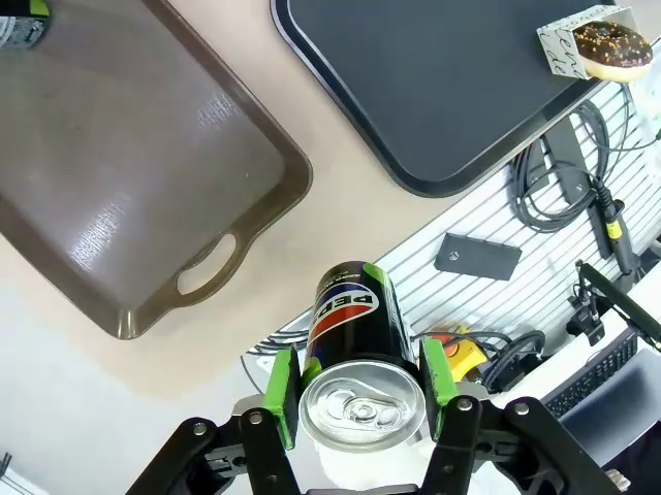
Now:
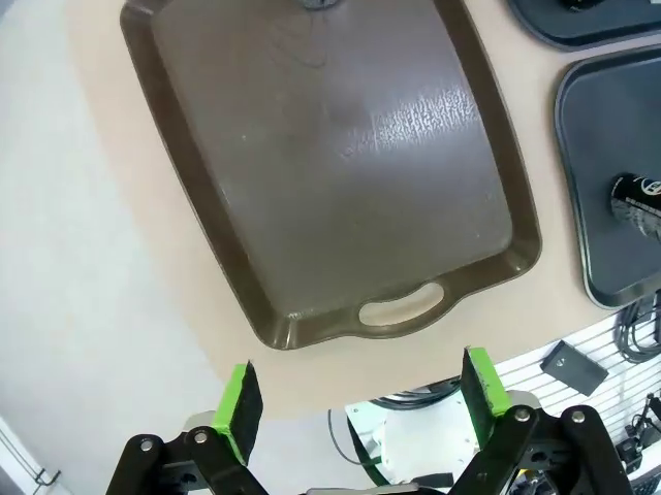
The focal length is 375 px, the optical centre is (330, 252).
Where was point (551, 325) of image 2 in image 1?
[381, 233]
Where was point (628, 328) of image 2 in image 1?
[524, 199]
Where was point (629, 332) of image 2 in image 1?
[528, 203]
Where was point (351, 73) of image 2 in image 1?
[75, 82]
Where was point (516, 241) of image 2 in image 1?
[289, 166]
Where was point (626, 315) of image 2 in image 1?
[515, 186]
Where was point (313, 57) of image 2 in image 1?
[44, 84]
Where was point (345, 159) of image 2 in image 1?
[99, 157]
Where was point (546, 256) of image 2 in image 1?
[340, 166]
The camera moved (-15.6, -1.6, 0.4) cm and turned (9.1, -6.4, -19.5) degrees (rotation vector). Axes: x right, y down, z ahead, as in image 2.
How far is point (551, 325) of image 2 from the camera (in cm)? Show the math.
Match in image 1: (381, 233)
Lens distortion: too large to triangulate
Depth by eye ≈ 35.3 cm
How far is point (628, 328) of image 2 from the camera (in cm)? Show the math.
Match in image 1: (524, 199)
Lens distortion: too large to triangulate
Depth by eye ≈ 48.5 cm
